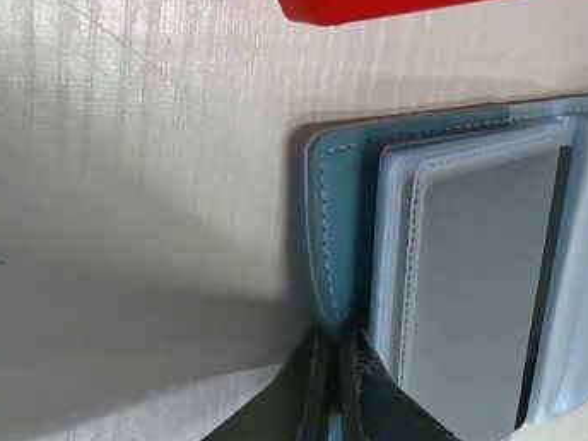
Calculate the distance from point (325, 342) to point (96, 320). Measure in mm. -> 43
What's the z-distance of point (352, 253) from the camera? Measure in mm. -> 146
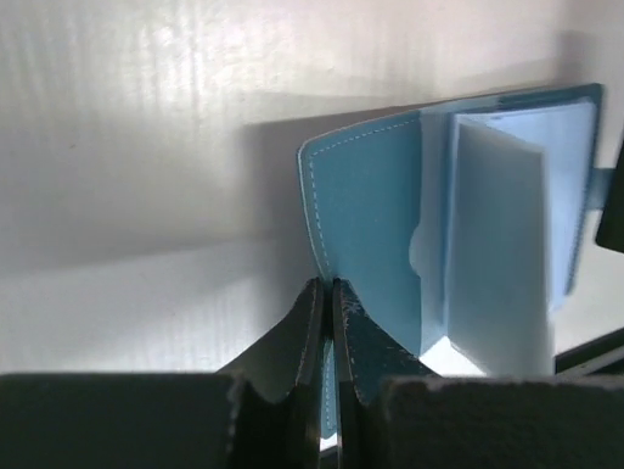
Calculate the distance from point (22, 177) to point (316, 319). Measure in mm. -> 85
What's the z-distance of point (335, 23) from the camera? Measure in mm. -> 145
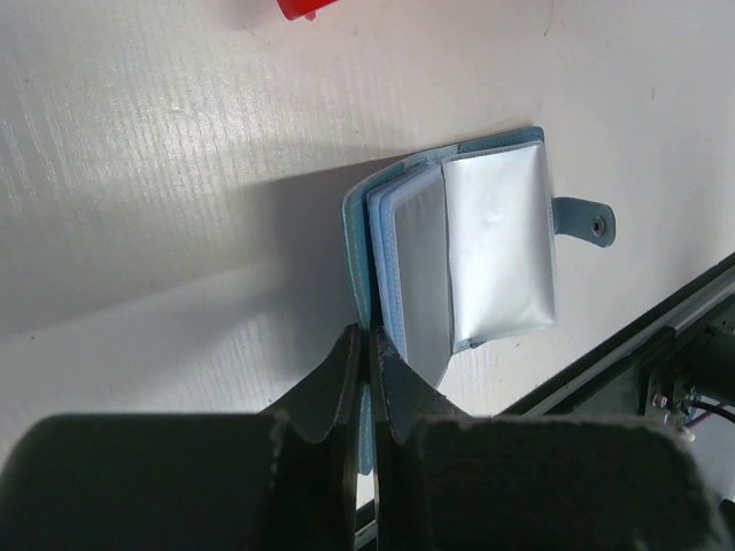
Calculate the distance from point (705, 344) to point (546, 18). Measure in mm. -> 350
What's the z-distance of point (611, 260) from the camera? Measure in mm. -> 306
